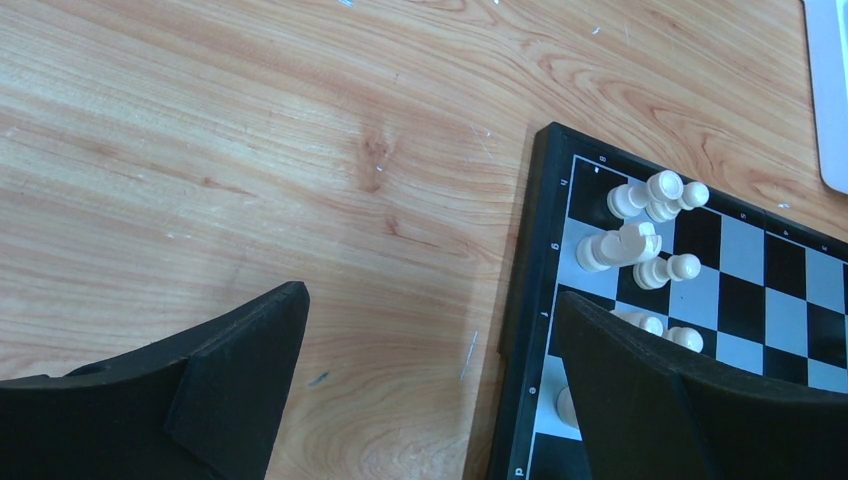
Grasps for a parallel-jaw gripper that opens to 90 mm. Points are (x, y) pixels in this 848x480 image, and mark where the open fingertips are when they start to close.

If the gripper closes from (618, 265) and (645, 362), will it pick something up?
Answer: No

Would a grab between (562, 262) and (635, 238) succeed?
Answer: Yes

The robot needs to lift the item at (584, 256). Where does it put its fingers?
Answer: [[579, 222], [618, 282]]

